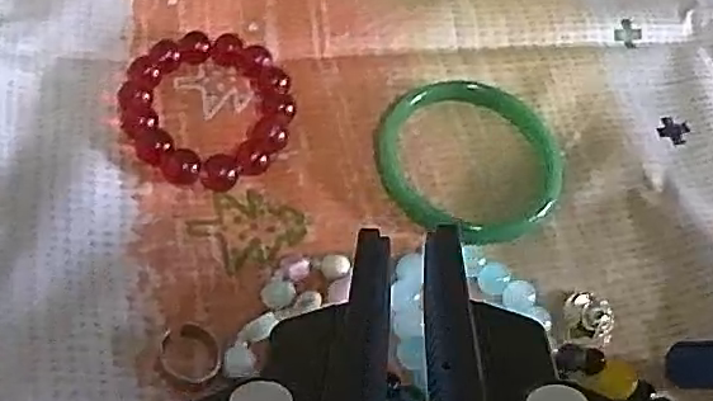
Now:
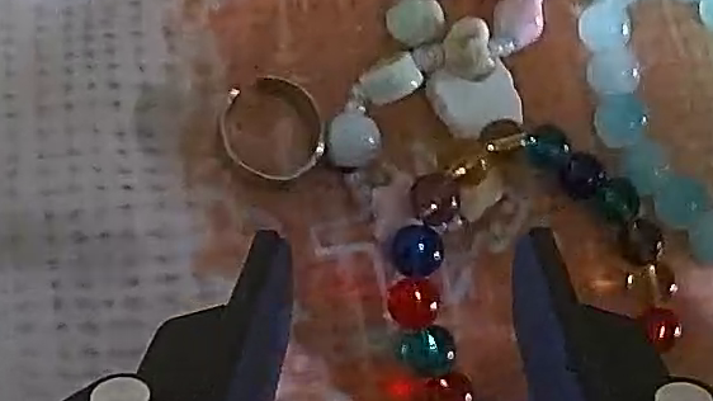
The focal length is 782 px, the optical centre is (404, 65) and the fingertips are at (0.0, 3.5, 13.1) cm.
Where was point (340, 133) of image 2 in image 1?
[231, 358]
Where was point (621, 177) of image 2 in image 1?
[413, 385]
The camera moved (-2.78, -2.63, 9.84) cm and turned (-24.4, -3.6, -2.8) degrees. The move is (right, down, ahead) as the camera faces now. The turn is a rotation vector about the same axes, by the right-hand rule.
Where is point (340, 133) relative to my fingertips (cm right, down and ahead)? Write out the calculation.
Same point in image 1: (231, 358)
Lens distortion: too large to triangulate
Depth ≈ 14.4 cm
Right of the camera = (x − centre x) × depth / focal length = (340 − 404) × 14.4 / 782 = -1.2 cm
Down from the camera = (y − centre y) × depth / focal length = (133 − 65) × 14.4 / 782 = 1.3 cm
Offset = (right, down, depth) − fingertips = (-1.2, 1.3, 14.4) − (0.0, 3.5, 13.1) = (-1.2, -2.2, 1.3) cm
If I closed now, would that point be between the fingertips? no
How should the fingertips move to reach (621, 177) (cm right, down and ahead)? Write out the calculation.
Same point in image 1: (413, 385)
Lens distortion: significant, but it mostly cancels in the depth
Corrected for the turn = (413, 385) rotated by (24.4, 3.6, 2.8) degrees = (454, 37)
Parallax in x = 454 − 621 = -167 px
Pixels from centre = 454 − 404 = 50 px
Depth = (focal length × move right − pixels from centre × move ahead) / parallax = (782 × (-2.78) − 50 × 9.84) / (-167) = (-2173.96 − 492) / (-167) = -2665.96 / (-167) = 16.0 cm
Right of the camera ≈ 4.6 cm
Down from the camera ≈ 2.3 cm
Offset = (right, down, depth) − fingertips = (4.6, 2.3, 16.0) − (0.0, 3.5, 13.1) = (4.6, -1.2, 2.9) cm
If I closed now, would that point be between the fingertips? no
